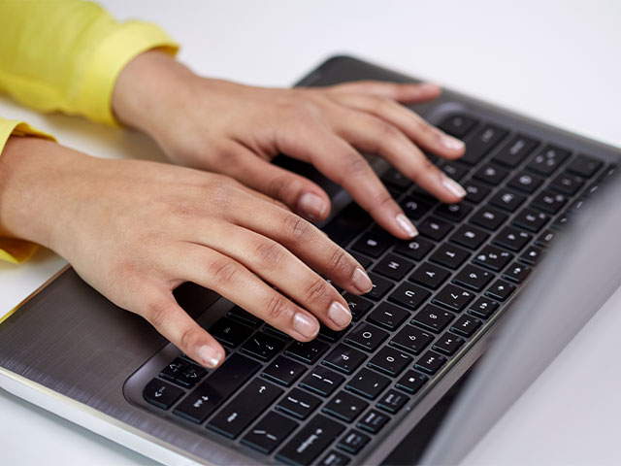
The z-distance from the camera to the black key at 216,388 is 59.7 centimeters.
